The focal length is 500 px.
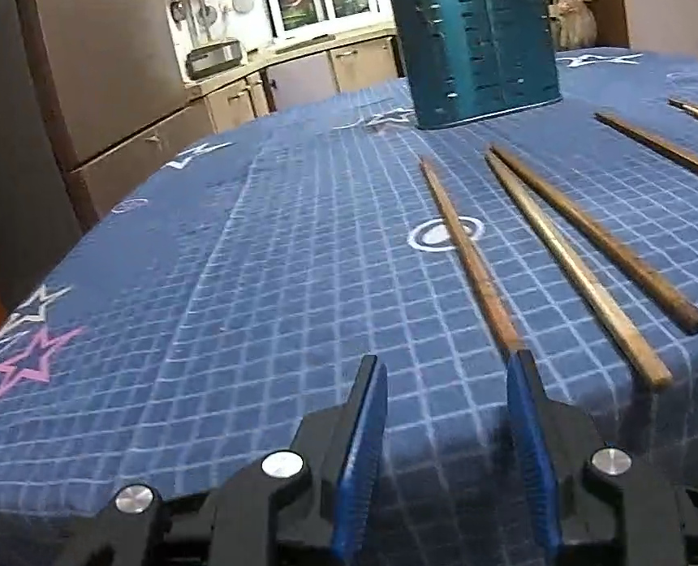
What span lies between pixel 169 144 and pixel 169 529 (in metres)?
1.132

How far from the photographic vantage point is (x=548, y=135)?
335 millimetres

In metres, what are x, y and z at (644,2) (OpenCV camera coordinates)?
(0.889, -0.887, 1.177)

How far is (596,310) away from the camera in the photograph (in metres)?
0.148

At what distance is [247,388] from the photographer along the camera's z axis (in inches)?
6.82

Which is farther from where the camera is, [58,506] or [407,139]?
[407,139]

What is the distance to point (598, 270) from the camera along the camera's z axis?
171 mm

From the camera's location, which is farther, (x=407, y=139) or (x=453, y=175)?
(x=407, y=139)

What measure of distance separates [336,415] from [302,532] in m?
0.033

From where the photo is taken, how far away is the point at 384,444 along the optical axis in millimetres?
132

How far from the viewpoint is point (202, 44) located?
3.087m

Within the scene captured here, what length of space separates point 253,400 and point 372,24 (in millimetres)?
3460

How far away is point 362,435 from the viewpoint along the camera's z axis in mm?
97

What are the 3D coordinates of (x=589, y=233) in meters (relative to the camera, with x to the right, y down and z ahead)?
(0.100, -0.020, 0.191)

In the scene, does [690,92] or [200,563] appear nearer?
[200,563]

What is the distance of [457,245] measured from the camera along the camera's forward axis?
0.718 feet

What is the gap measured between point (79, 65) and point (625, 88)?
0.873 m
